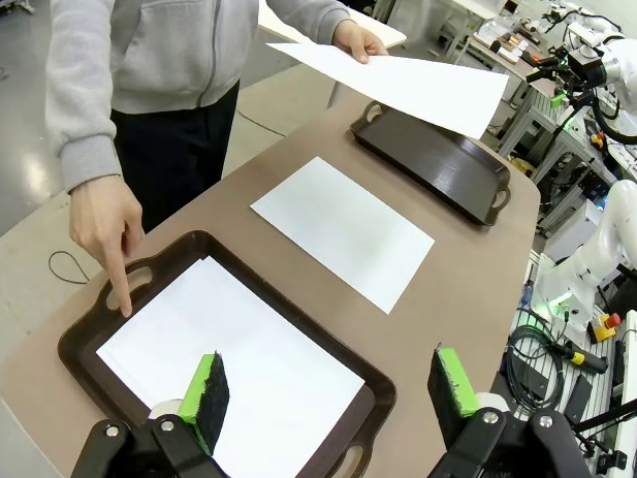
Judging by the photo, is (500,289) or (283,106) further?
(283,106)

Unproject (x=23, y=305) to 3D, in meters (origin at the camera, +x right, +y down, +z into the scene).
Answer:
(-1.214, 0.270, 1.172)

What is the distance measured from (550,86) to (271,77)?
195.9cm

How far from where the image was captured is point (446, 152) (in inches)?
35.76

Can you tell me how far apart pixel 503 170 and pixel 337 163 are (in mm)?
485

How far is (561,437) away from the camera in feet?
0.247

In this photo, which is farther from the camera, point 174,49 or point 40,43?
point 40,43

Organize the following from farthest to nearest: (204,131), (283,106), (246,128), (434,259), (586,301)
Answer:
(283,106)
(246,128)
(586,301)
(204,131)
(434,259)

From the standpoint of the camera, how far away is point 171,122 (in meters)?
0.669

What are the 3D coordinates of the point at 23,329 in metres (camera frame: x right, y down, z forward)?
(-1.176, 0.361, 1.119)

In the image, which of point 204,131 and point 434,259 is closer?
point 434,259

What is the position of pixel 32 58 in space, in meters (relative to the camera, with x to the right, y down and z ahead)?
(-2.320, -1.471, 2.113)

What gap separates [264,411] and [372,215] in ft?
1.353

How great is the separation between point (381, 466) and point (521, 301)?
25.48 inches

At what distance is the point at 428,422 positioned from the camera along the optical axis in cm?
49.1

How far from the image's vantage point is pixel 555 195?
87.91 inches

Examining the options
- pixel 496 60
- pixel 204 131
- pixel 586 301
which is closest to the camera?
pixel 204 131

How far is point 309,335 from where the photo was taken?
0.518 m

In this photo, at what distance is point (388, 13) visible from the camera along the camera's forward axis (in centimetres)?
344.7

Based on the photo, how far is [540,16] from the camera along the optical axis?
11.038 feet

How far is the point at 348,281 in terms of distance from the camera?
0.602 meters

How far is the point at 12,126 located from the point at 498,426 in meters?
2.637

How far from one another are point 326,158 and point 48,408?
0.673 meters
